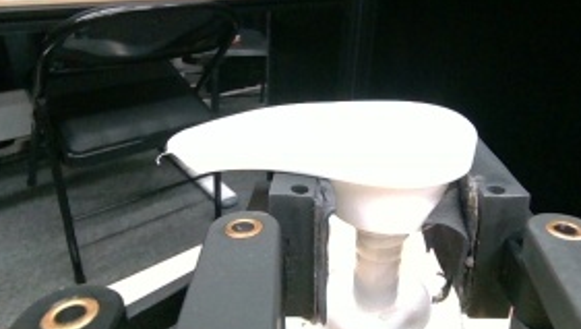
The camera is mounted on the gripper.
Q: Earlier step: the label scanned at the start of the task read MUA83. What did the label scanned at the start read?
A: MUA83
Q: What depth would a depth sensor at the camera report for point (441, 98), in centimeters? Return JSON.
A: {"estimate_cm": 126.2}
Q: How far away does the chair at (123, 96) sit from the point where this was shot, in centimeters? Return JSON.
A: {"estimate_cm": 125.5}
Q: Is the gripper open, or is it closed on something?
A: Closed on a white object
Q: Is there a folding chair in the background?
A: Yes, there is
Q: Point (563, 228) nearer to the lens than the spot at (377, 265)? Return JSON.
A: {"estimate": true}
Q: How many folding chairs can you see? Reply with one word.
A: One
Q: In this picture, how far from the camera is point (536, 127), in centimeters? Return JSON.
A: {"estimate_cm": 106.4}
